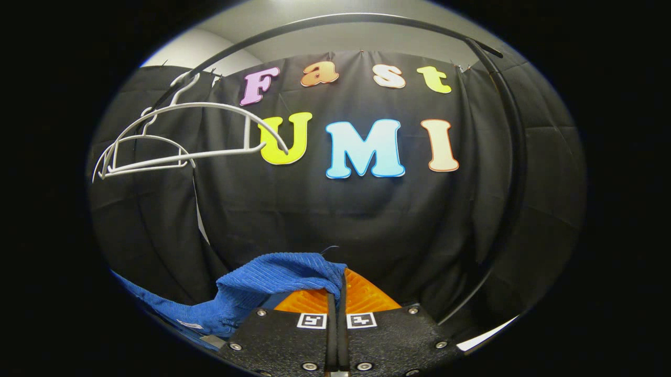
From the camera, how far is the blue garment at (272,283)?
10.1 centimeters.
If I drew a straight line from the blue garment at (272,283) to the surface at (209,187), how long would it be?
103.1 centimeters.
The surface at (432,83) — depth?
61.6 centimeters.
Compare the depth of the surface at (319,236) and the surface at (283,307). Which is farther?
The surface at (319,236).
